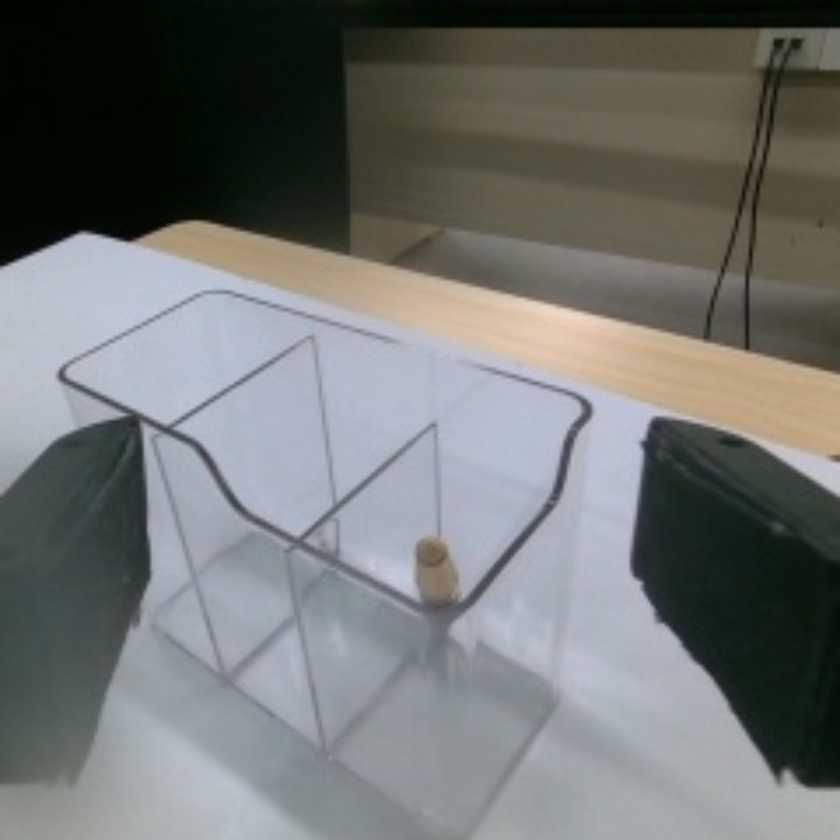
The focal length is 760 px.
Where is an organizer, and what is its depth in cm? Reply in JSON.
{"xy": [344, 446], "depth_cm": 23.3}
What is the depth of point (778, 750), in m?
0.074
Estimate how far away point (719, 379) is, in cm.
37.8
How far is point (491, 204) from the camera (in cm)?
156.1
